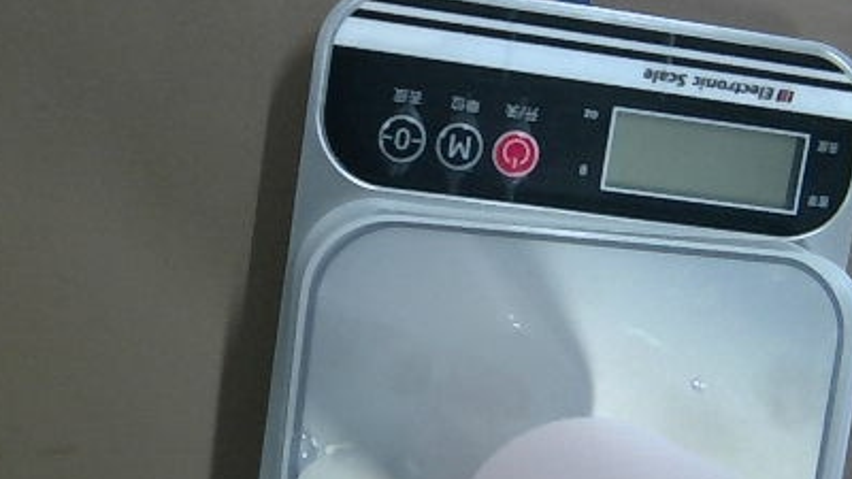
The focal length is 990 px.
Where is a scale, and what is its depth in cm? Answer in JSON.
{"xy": [571, 207], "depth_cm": 25.4}
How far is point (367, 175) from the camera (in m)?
0.246
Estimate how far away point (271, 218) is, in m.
0.265
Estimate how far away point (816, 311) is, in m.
0.251
